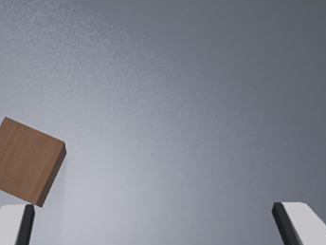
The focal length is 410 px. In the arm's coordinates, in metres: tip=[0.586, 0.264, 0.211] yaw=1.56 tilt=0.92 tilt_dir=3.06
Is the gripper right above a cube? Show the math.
Cube: pixel (22, 161)
Spot straight below the gripper: (118, 216)
Offset right in the image: about -0.049 m
Offset up in the image: about 0.024 m
Image right, in the arm's axes = (cos(yaw), sin(yaw)) = (cos(1.56), sin(1.56)) = (0.011, 1.000)
Image up, in the arm's axes = (-sin(yaw), cos(yaw)) = (-1.000, 0.011)
Move = offset right * image right + offset up * image up = -0.049 * (0.011, 1.000) + 0.024 * (-1.000, 0.011) = (-0.025, -0.049) m
Target = tip + move = (0.586, 0.264) + (-0.025, -0.049) = (0.561, 0.215) m
Distance to move = sqrt((-0.025)^2 + (-0.049)^2) = 0.055 m
Lined up (within 0.02 m)? 0.055 >= 0.02, so no
